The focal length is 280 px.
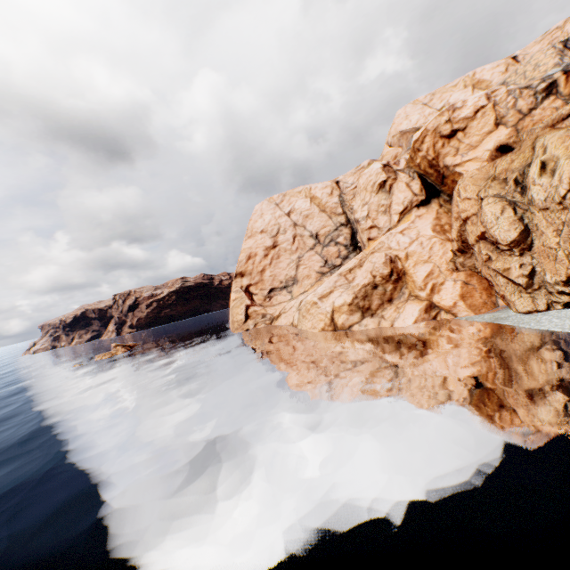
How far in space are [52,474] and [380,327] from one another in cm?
3035

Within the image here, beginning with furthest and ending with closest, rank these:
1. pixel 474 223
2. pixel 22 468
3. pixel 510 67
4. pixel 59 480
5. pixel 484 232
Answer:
pixel 510 67 > pixel 474 223 > pixel 484 232 > pixel 22 468 > pixel 59 480

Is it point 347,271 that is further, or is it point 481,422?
point 347,271

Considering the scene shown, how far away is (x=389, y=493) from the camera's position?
10.5m

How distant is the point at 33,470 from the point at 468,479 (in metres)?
25.2

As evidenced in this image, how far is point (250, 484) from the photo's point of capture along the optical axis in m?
12.7

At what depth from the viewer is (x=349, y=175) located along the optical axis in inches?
2382

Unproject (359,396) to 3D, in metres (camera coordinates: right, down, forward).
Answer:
(4.73, 7.11, 18.14)

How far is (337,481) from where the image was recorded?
11656 millimetres

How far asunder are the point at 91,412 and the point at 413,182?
163 feet

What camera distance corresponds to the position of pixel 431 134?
3969 cm

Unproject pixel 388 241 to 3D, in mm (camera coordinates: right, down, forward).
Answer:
(14198, -5911, 39000)

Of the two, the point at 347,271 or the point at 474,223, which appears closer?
the point at 474,223

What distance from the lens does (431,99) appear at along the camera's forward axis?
206ft

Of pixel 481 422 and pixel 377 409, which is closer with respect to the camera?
pixel 481 422

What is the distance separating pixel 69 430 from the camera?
24.2 metres

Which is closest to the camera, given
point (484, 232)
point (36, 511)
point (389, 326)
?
point (36, 511)

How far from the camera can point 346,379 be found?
2106 cm

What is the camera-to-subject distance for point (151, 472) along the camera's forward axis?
1540cm

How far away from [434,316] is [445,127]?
26805 mm

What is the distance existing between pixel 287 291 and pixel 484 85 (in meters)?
54.9

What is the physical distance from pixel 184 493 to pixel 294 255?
5223 centimetres

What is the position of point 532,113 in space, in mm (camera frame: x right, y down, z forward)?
(29322, -20340, 33812)
